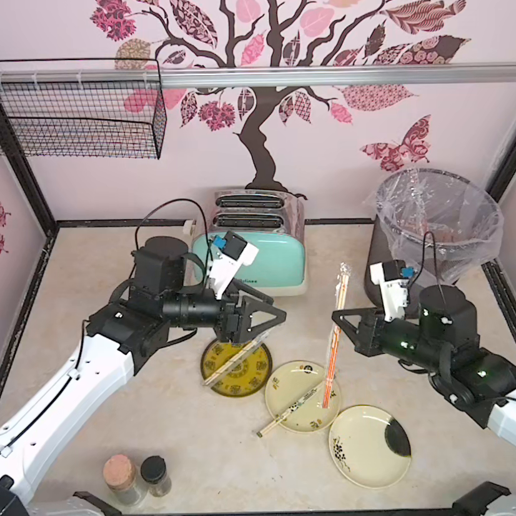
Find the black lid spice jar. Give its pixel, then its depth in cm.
(153, 467), 73.9 cm
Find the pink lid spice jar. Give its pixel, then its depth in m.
(120, 471), 0.726 m
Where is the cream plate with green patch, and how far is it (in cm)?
(369, 446), 85.9 cm
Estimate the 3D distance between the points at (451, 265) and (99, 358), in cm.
68.3
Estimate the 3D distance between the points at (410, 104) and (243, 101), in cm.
37.6
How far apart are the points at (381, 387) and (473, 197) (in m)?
0.43
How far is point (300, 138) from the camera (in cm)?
110.1
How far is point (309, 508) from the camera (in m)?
0.79
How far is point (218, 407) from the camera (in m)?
0.91
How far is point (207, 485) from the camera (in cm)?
81.9
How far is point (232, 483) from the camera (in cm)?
82.0
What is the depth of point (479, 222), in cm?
92.7
